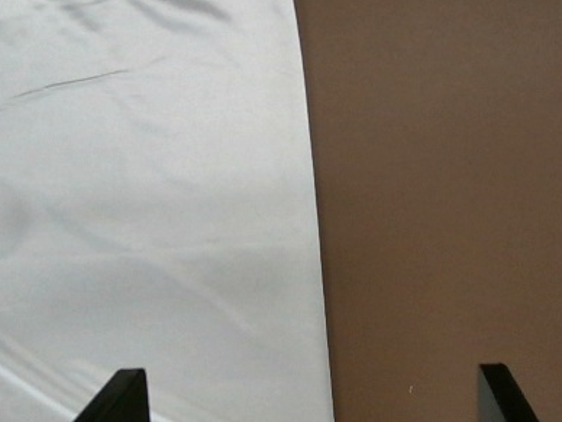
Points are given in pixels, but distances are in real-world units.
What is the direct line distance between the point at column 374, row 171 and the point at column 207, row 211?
19.1cm.
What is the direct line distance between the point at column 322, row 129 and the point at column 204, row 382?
32.3cm.
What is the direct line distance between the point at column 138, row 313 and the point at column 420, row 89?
40.8cm.
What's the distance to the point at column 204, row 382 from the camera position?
68.1cm.
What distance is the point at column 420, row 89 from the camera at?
58.7cm.
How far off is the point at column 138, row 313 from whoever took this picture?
67.7cm.
